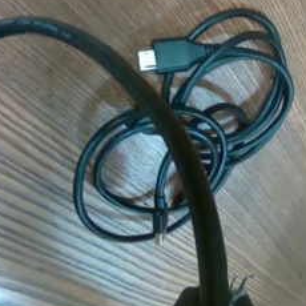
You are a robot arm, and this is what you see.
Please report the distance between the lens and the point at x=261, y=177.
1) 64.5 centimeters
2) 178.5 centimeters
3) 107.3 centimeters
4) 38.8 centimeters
4
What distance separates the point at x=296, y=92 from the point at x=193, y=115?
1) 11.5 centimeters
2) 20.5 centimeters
1
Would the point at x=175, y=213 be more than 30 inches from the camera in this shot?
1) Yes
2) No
2
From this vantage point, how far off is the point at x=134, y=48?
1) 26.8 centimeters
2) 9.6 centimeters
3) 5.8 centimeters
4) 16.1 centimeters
1
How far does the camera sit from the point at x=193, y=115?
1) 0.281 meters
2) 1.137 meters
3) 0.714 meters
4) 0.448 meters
1
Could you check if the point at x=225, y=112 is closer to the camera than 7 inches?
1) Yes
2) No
2
